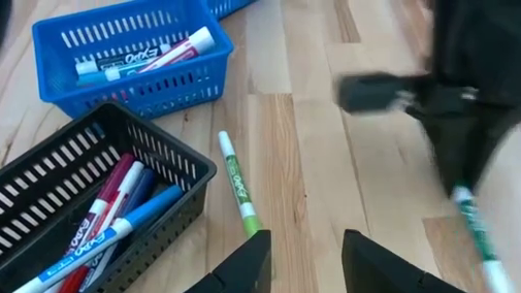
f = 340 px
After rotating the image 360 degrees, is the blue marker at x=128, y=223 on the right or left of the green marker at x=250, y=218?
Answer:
left
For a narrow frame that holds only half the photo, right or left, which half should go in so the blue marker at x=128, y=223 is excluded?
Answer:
right
